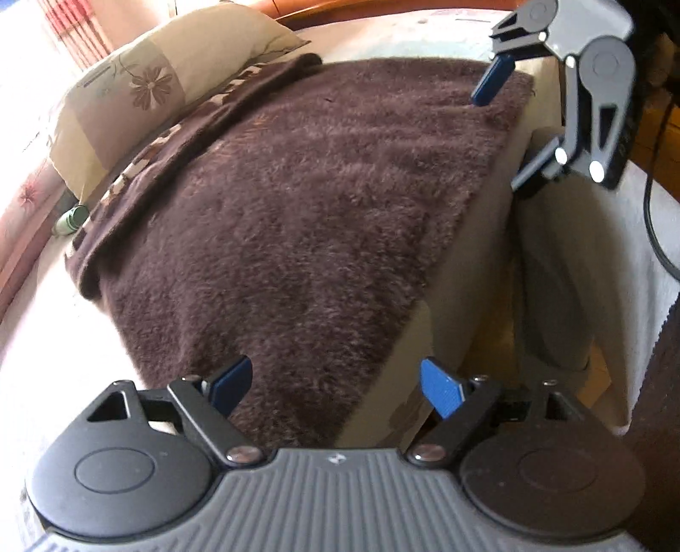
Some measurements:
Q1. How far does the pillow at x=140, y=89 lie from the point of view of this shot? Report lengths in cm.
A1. Around 48.0cm.

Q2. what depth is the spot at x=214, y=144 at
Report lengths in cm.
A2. Around 36.0cm.

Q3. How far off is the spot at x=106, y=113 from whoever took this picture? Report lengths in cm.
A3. Around 45.6cm.

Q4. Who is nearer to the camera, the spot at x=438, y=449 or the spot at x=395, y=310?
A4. The spot at x=438, y=449.

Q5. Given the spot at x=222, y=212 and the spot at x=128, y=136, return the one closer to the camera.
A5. The spot at x=222, y=212.

